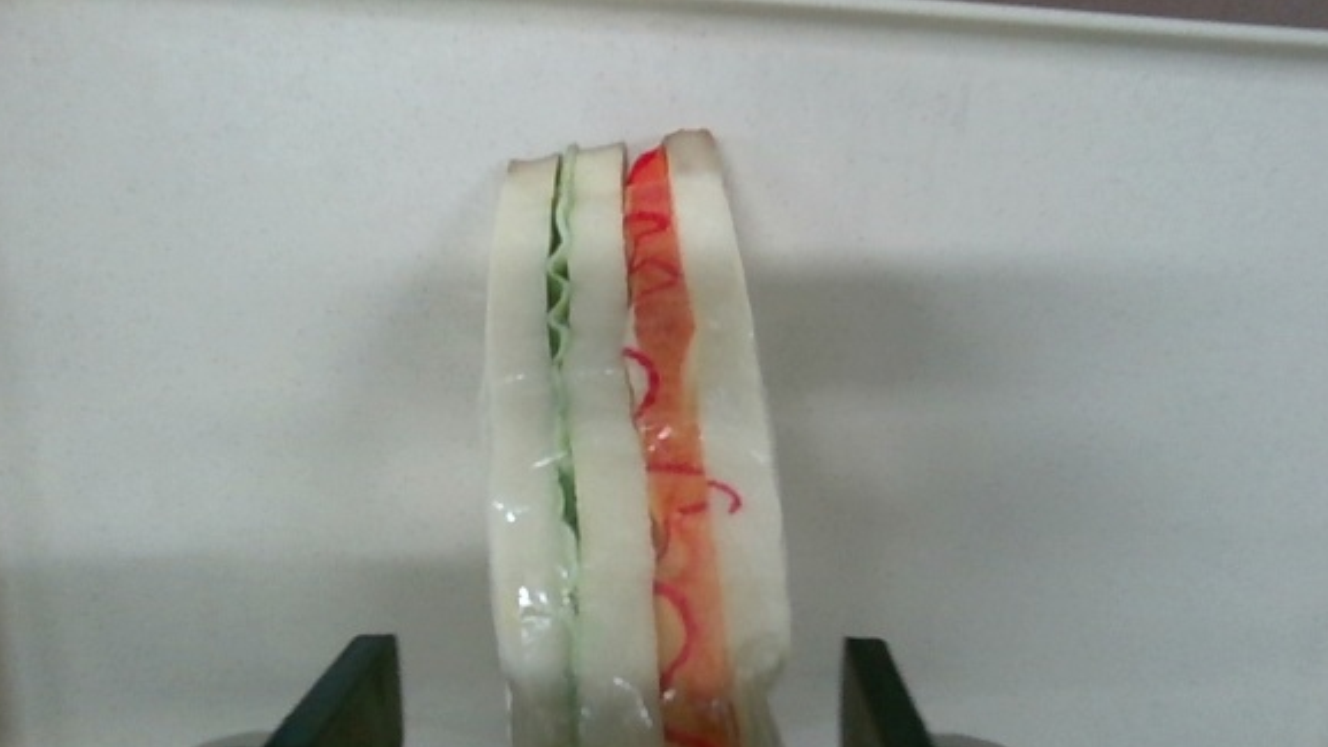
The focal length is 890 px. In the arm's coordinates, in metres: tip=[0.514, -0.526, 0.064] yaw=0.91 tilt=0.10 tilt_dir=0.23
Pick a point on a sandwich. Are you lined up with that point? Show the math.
Sandwich: pixel (630, 596)
Where the gripper would land: (627, 662)
Error right in the image ≈ 0.001 m
Error up in the image ≈ 0.023 m
Image right, in the arm's axes = (cos(yaw), sin(yaw)) = (cos(0.91), sin(0.91)) = (0.614, 0.790)
Image up, in the arm's axes = (-sin(yaw), cos(yaw)) = (-0.790, 0.614)
Move = error right × image right + error up × image up = 0.001 × (0.614, 0.790) + 0.023 × (-0.790, 0.614) = (-0.018, 0.015) m
New position = tip + move = (0.514, -0.526) + (-0.018, 0.015) = (0.496, -0.511) m
Distance to move = √((-0.018)² + 0.015²) = 0.023 m
Lined up (within 0.02 m)? 0.023 ≥ 0.02, so no
